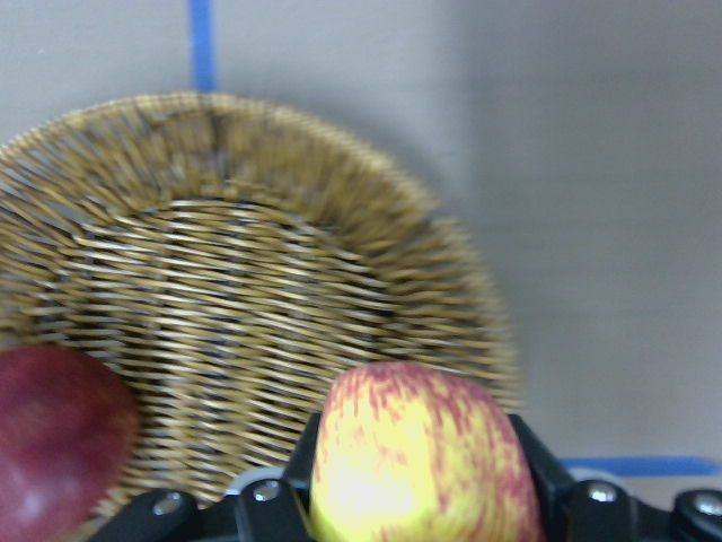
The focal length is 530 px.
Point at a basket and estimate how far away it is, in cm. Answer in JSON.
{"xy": [282, 226], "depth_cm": 22.7}
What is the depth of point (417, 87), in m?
0.220
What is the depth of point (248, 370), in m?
0.235
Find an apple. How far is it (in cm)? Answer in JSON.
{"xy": [417, 463], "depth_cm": 11.0}
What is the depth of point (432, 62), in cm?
21.8
